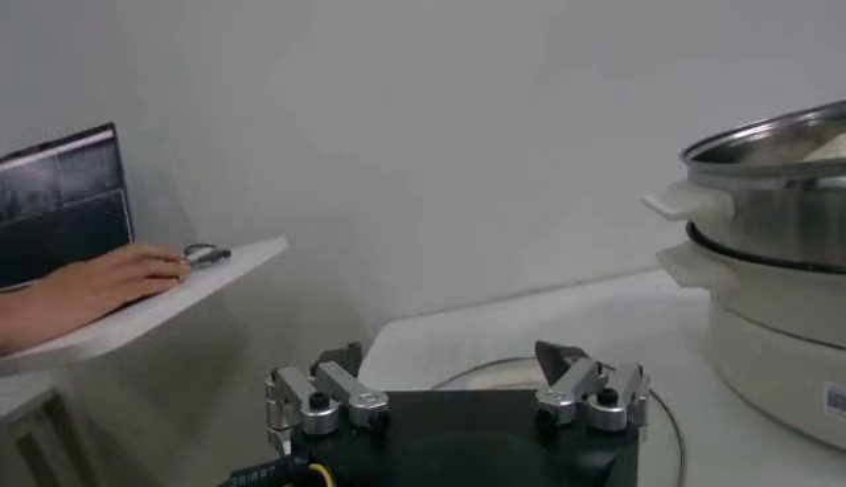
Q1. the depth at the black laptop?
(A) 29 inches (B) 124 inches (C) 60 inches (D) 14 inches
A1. A

